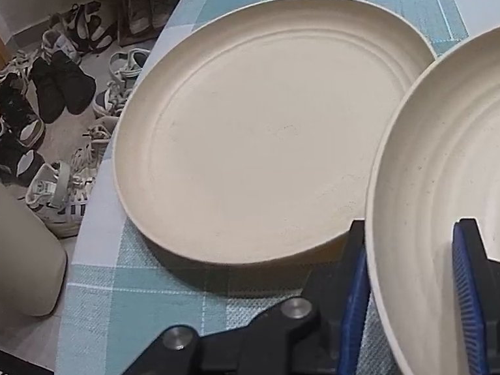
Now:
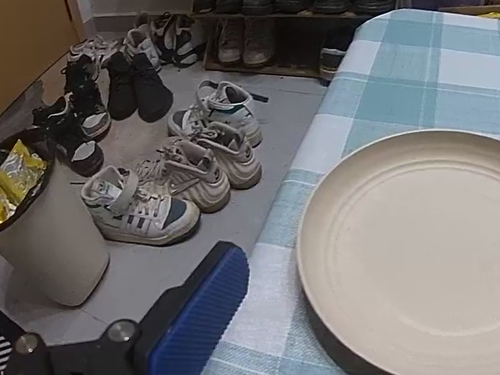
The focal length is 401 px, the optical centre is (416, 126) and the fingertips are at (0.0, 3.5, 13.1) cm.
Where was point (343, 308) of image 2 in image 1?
[161, 206]
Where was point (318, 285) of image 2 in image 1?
[135, 188]
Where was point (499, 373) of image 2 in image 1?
[319, 236]
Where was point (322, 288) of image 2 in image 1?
[139, 191]
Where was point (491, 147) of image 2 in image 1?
[319, 6]
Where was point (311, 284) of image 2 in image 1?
[126, 188]
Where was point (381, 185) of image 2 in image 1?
[204, 74]
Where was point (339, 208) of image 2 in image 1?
[164, 107]
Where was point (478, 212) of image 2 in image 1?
[306, 74]
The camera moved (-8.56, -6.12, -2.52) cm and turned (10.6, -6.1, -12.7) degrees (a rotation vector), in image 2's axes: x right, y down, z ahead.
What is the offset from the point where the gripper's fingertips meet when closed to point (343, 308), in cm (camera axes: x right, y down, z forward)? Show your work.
In image 1: (161, 206)
Lens distortion: too large to triangulate
Estimated depth ~ 21.5 cm
Right of the camera ~ -4.2 cm
Down from the camera ~ 10.6 cm
Offset = (right, down, depth) - fingertips = (-4.2, 10.6, 21.5) - (0.0, 3.5, 13.1) = (-4.2, 7.1, 8.4) cm
Would the fingertips close on that exact spot? no
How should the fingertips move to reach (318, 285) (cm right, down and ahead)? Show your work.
In image 1: (135, 188)
Lens distortion: too large to triangulate
Estimated depth ~ 22.1 cm
Right of the camera ~ -5.8 cm
Down from the camera ~ 9.5 cm
Offset = (right, down, depth) - fingertips = (-5.8, 9.5, 22.1) - (0.0, 3.5, 13.1) = (-5.8, 6.0, 9.0) cm
Would the fingertips close on that exact spot? no
